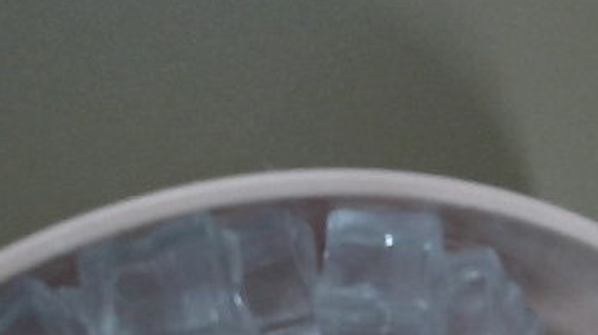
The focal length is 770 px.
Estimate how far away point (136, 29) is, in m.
0.20
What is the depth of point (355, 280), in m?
0.14
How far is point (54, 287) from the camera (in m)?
0.13
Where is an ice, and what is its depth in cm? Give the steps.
Location: (381, 277)
Endpoints: (319, 282), (439, 290)
Size in pixels = sqrt((439 - 319)^2 + (290 - 282)^2) = 120 px
Actual size ≈ 2.3 cm
Distance = focal length * actual size / size in pixels = 770 * 2.3 / 120 = 14.8 cm
